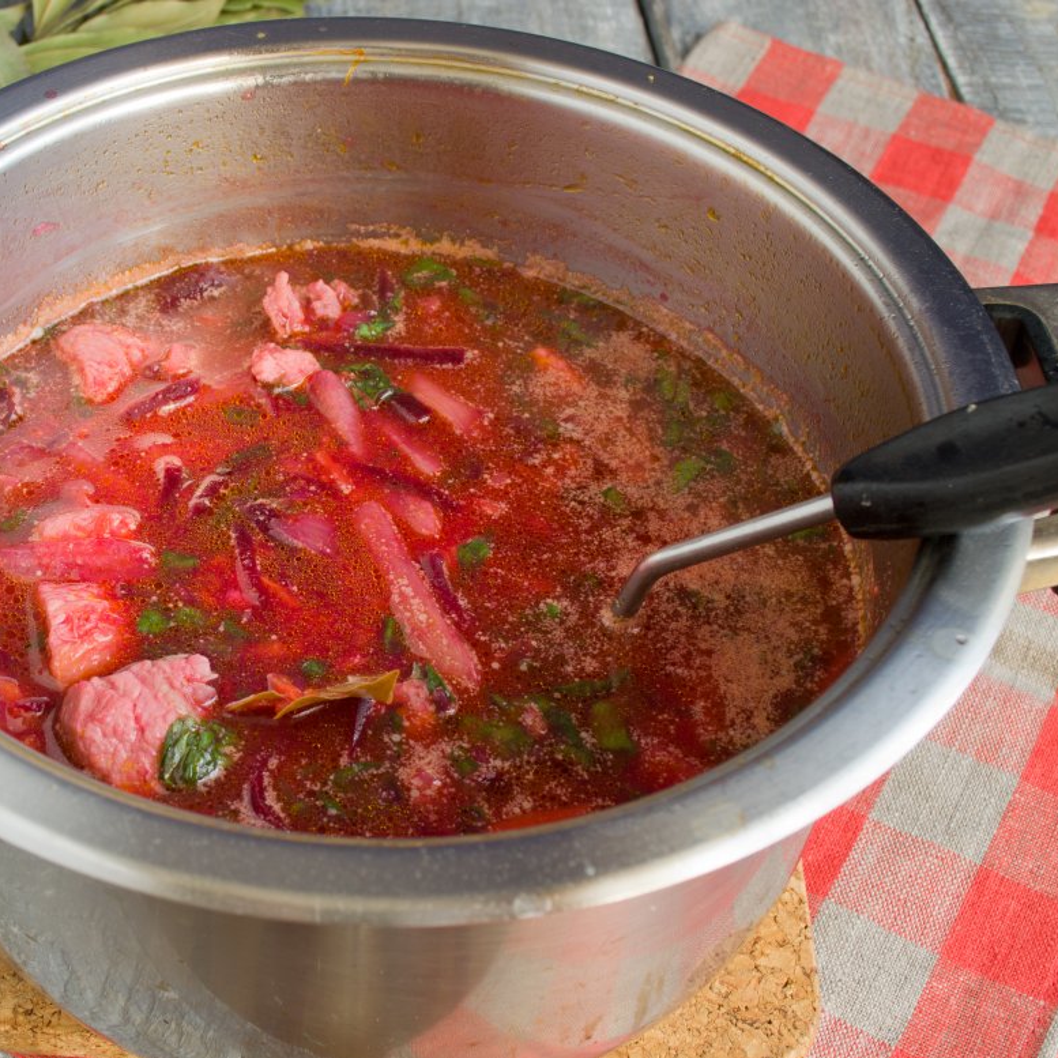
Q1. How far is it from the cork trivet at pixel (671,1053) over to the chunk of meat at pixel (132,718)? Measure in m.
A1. I'd say 0.136 m.

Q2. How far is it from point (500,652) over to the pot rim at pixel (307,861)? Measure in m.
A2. I'd say 0.127 m.

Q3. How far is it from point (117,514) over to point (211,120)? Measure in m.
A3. I'd say 0.101 m.

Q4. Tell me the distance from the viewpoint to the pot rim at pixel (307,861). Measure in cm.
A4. Around 36.3 cm.

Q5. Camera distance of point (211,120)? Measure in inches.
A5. Approximately 20.9 in.

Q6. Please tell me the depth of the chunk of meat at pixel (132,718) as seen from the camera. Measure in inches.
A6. Looks like 17.9 in.

